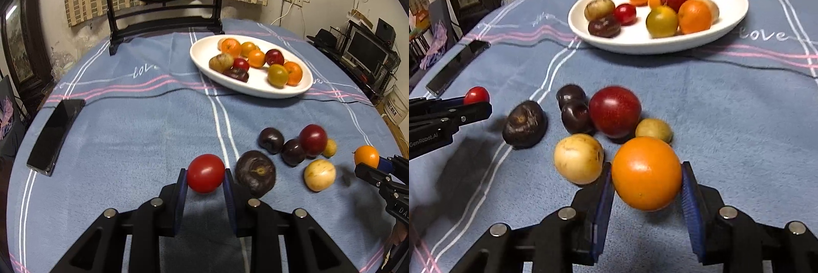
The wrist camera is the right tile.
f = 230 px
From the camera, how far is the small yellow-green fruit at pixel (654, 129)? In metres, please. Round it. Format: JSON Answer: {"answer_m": 0.17}
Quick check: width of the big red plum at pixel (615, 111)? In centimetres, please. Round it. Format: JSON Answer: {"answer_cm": 4}
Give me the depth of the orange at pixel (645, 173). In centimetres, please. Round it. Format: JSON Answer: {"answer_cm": 10}
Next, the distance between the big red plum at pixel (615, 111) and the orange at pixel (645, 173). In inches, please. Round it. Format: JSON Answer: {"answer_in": 3}
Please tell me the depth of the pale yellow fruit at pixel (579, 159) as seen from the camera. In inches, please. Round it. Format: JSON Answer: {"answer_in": 6}
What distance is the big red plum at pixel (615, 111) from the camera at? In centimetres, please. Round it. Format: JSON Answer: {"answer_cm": 17}
